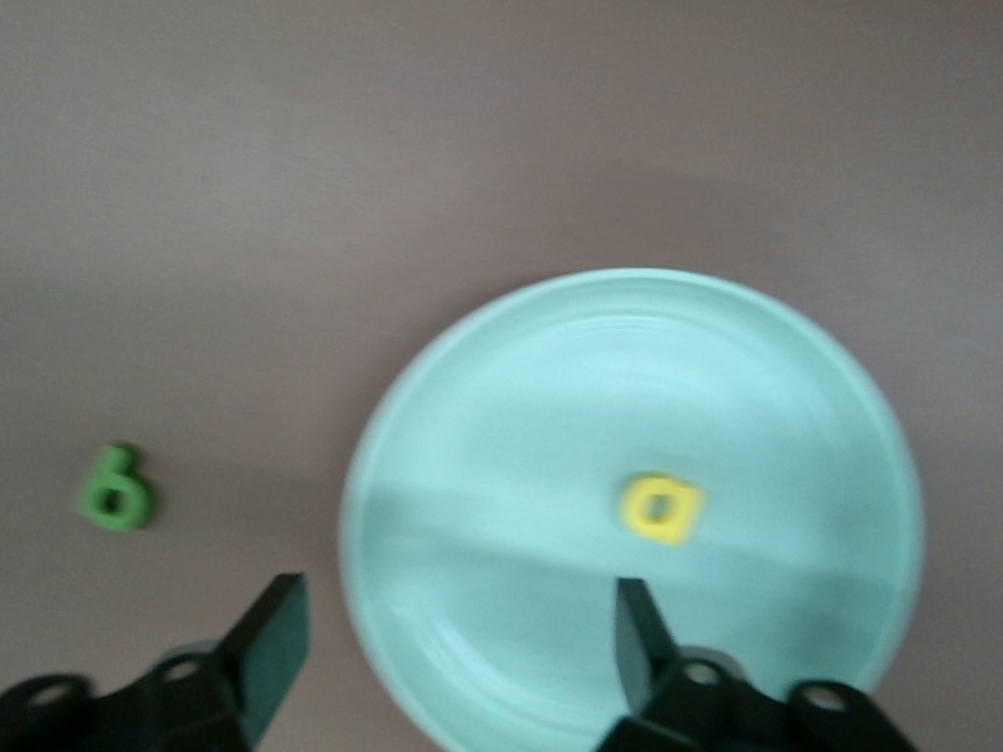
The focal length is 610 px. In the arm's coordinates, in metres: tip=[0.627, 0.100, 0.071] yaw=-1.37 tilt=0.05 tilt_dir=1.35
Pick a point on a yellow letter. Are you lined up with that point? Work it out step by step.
Yellow letter: at (659, 505)
Where the gripper would land: (482, 521)
Gap right in the picture ~ 0.066 m
Gap up in the picture ~ 0.006 m
Picture right, in the arm's axes = (cos(yaw), sin(yaw)) = (cos(-1.37), sin(-1.37)) = (0.199, -0.980)
Picture up, in the arm's axes = (-sin(yaw), cos(yaw)) = (0.980, 0.199)
Move = gap right * picture right + gap up * picture up = 0.066 * (0.199, -0.980) + 0.006 * (0.980, 0.199) = (0.019, -0.063) m
Target = tip + move = (0.627, 0.100) + (0.019, -0.063) = (0.646, 0.037) m
Length of the move = sqrt(0.019**2 + (-0.063)**2) = 0.066 m
Lined up (within 0.02 m)? 0.066 >= 0.02, so no
